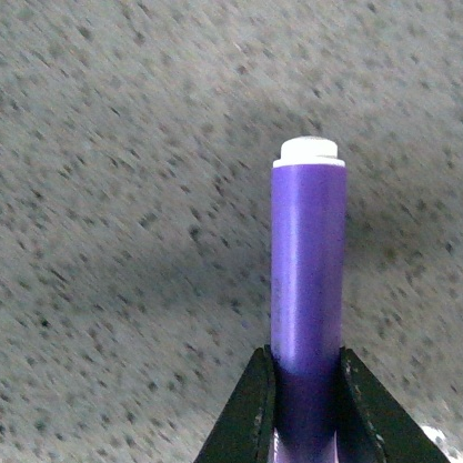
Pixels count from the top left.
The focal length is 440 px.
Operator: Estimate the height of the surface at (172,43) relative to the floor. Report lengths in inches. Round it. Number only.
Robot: 0
